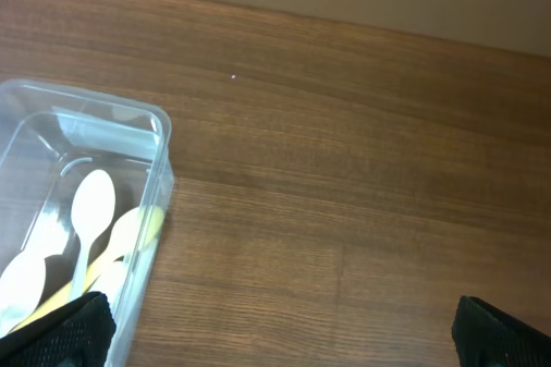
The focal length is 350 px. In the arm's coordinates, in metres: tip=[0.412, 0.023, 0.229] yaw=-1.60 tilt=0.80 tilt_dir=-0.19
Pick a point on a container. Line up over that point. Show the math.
Container: at (65, 132)
Going straight down, the gripper lands at: (238, 314)
Gap right in the image ≈ -0.164 m
Gap up in the image ≈ 0.151 m
Image right, in the arm's axes = (cos(yaw), sin(yaw)) = (cos(-1.60), sin(-1.60)) = (-0.029, -1.000)
Image up, in the arm's axes = (-sin(yaw), cos(yaw)) = (1.000, -0.029)
Move = gap right × image right + gap up × image up = -0.164 × (-0.029, -1.000) + 0.151 × (1.000, -0.029) = (0.156, 0.160) m
Target = tip + move = (0.412, 0.023) + (0.156, 0.160) = (0.568, 0.183) m
Length of the move = √(0.156² + 0.160²) = 0.223 m
Lined up before moving (within 0.02 m)? 0.223 ≥ 0.02, so no
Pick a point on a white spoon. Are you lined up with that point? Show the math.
White spoon: at (95, 195)
Going straight down, the gripper lands at: (238, 314)
Gap right in the image ≈ -0.134 m
Gap up in the image ≈ 0.098 m
Image right, in the arm's axes = (cos(yaw), sin(yaw)) = (cos(-1.60), sin(-1.60)) = (-0.029, -1.000)
Image up, in the arm's axes = (-sin(yaw), cos(yaw)) = (1.000, -0.029)
Move = gap right × image right + gap up × image up = -0.134 × (-0.029, -1.000) + 0.098 × (1.000, -0.029) = (0.102, 0.131) m
Target = tip + move = (0.412, 0.023) + (0.102, 0.131) = (0.514, 0.154) m
Length of the move = √(0.102² + 0.131²) = 0.166 m
Lined up (within 0.02 m)? 0.166 ≥ 0.02, so no
